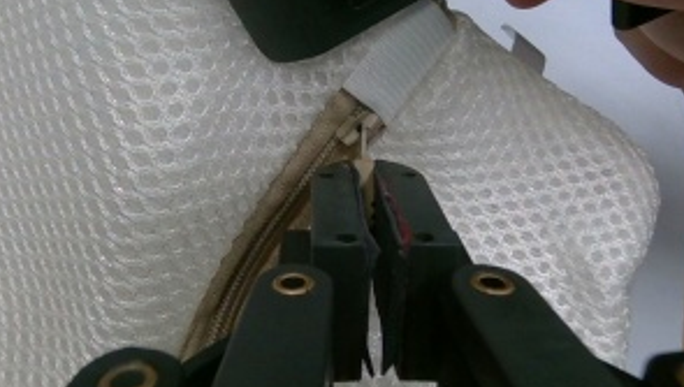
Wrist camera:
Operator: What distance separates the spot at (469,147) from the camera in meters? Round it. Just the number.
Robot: 0.13
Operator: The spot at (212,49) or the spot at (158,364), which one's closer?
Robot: spot at (158,364)
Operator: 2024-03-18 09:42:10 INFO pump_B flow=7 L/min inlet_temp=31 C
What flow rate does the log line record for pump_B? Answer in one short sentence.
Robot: The log records a flow rate of 7 L/min.
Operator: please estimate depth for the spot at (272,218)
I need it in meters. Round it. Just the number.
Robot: 0.11
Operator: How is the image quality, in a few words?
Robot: Well lit but slightly soft.
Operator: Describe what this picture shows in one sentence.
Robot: A black gripper is at the pull of a tan zipper on a white mesh fabric item, with part of another dark object at the top edge.
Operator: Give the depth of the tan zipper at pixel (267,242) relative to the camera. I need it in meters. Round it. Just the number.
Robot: 0.11
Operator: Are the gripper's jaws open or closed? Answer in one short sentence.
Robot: The jaws are closed or nearly closed.
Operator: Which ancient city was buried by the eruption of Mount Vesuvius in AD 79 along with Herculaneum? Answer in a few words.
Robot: Pompeii
